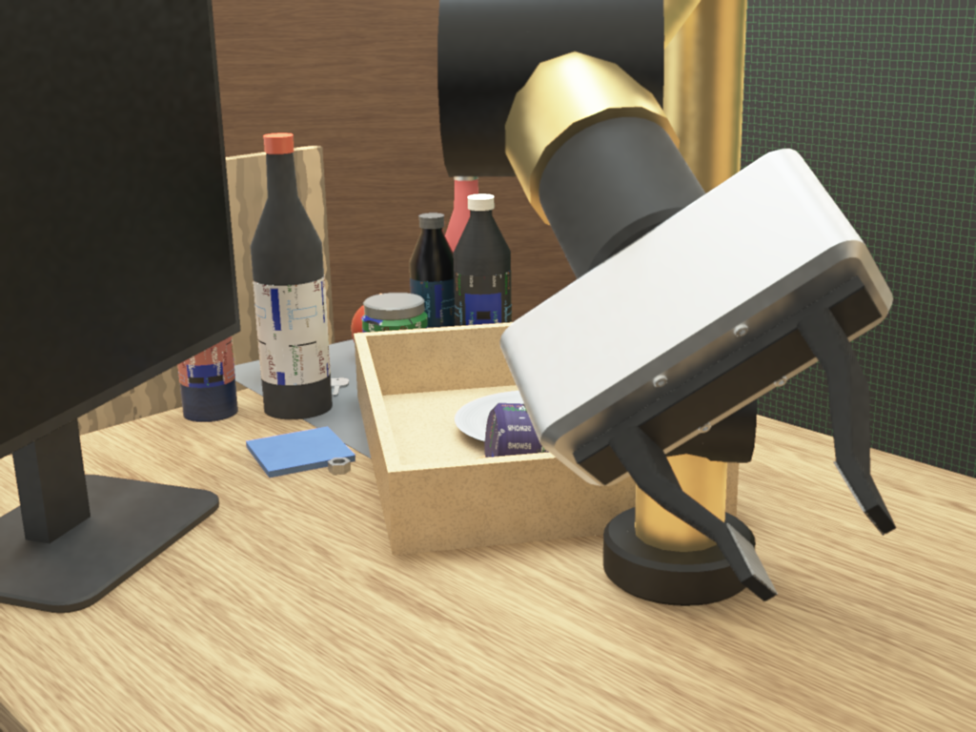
Measured from the camera, the closer of the nut at (338, 466) and the bottle at (482, 269) is the nut.
The range from the camera to the spot at pixel (173, 267) is one hundred thirteen centimetres.
In the depth comparison of the tile at (297, 451) and the spot at pixel (520, 309), the closer one is the tile at (297, 451).
